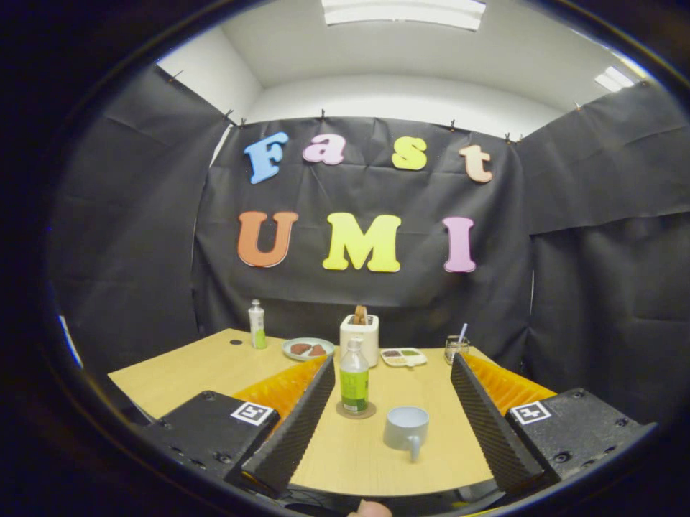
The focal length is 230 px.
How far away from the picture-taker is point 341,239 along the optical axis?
1075 mm

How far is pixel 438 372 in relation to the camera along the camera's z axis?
0.635 meters

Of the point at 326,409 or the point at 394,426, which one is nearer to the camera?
the point at 394,426

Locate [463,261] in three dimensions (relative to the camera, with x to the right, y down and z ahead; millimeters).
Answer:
(546, 12, 979)

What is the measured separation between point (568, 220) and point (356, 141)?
120.4cm

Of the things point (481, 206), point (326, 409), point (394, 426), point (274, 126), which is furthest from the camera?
point (274, 126)

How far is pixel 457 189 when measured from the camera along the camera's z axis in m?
1.033

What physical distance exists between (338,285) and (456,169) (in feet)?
3.035

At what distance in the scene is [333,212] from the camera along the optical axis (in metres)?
1.104

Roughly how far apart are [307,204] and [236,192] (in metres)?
0.457

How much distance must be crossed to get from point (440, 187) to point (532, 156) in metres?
0.635

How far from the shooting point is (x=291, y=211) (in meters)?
1.126

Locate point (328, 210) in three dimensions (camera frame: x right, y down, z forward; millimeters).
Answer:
(-88, -265, 1109)

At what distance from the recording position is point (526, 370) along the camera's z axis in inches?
30.96

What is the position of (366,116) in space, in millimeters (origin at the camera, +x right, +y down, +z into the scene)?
(85, -1041, 1211)

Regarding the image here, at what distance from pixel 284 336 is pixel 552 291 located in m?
1.290

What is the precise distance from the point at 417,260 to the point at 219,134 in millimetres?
1549

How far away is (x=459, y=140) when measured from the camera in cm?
108.8

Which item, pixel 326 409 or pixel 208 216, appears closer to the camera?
pixel 326 409

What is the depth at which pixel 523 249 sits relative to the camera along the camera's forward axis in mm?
922

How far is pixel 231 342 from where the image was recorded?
0.837m

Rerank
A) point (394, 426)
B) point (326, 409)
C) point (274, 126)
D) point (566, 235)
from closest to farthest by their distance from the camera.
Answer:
point (394, 426) → point (326, 409) → point (566, 235) → point (274, 126)

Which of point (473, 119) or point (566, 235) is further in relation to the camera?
point (473, 119)
